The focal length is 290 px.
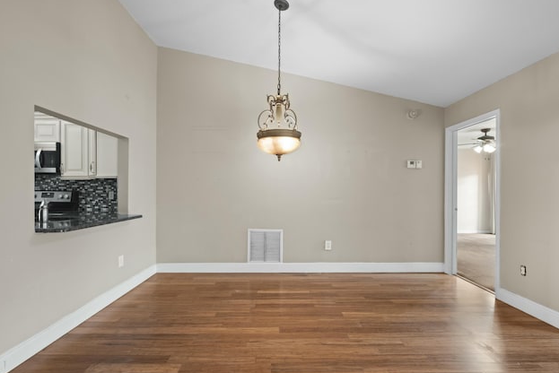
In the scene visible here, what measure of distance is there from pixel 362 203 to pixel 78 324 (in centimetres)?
348

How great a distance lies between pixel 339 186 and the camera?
416cm

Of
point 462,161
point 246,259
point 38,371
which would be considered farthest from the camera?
point 462,161

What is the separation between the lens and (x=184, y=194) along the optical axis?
4052mm

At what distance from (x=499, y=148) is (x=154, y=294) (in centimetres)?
411

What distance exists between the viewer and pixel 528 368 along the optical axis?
1943 millimetres

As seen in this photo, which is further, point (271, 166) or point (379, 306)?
point (271, 166)

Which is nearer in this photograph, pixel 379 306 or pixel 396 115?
pixel 379 306

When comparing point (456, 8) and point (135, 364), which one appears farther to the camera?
point (456, 8)

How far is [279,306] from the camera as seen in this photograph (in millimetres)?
2922

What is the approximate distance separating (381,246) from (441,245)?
87 centimetres

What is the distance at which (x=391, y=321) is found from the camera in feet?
8.58

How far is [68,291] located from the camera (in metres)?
2.37

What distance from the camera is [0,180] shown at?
1.78 metres

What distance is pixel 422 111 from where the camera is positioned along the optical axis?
13.8ft

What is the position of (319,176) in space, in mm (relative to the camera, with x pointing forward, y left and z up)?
(4144, -573, 145)

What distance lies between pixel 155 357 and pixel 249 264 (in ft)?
6.97

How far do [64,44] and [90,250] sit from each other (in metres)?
1.74

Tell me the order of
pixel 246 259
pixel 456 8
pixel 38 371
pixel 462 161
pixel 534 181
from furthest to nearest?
pixel 462 161 > pixel 246 259 > pixel 534 181 > pixel 456 8 > pixel 38 371

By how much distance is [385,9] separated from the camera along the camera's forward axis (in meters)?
2.49

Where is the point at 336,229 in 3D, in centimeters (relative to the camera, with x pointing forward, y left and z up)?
(415, -80, -61)

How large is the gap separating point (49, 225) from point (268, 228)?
2500 millimetres

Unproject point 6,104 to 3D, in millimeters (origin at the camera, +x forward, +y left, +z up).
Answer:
(1815, 1702, 512)
